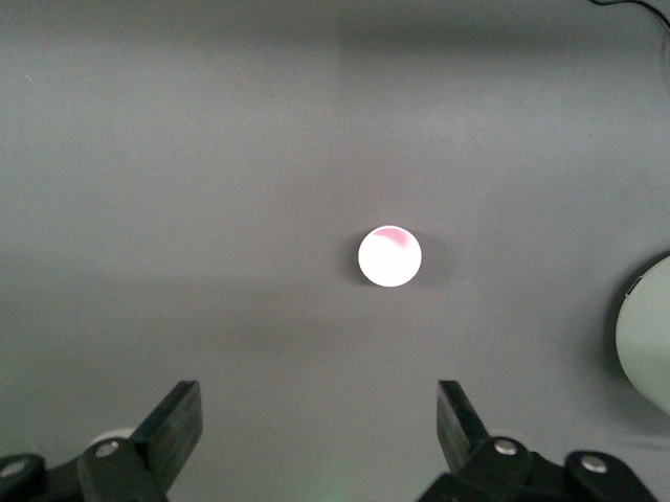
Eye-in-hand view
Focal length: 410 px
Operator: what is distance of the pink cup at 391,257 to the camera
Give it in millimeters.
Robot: The pink cup at 391,257 sits about 513 millimeters away.
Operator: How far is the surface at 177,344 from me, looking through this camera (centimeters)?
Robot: Somewhere near 63.5 centimeters.
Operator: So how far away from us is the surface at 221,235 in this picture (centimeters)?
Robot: About 59.8 centimeters.
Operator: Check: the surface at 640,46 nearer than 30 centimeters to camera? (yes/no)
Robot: No.
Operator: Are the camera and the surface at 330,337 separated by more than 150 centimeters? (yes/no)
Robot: No.
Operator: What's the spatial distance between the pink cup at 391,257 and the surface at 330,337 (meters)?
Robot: Estimated: 0.175 meters.
